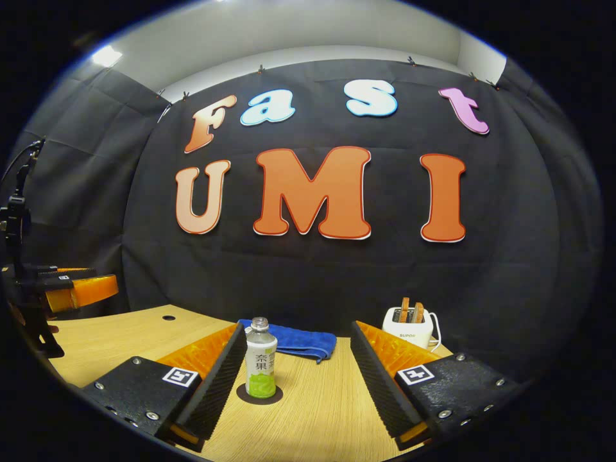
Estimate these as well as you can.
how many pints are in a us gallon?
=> there are 8 us pints in a us gallon.
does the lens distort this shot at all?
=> yes, it's a fisheye-style view with curved lines and black corners.
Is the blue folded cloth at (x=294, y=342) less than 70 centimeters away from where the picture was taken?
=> Yes.
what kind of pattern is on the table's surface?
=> light wood grain
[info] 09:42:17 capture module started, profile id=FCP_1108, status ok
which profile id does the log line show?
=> FCP_1108
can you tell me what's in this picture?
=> a gripper with two black and orange fingers is over a wooden table holding a bottle, a blue cloth and a white toaster, with big letters reading "fast umi" on a black backdrop.
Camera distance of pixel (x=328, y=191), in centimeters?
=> Approximately 55.4 centimeters.
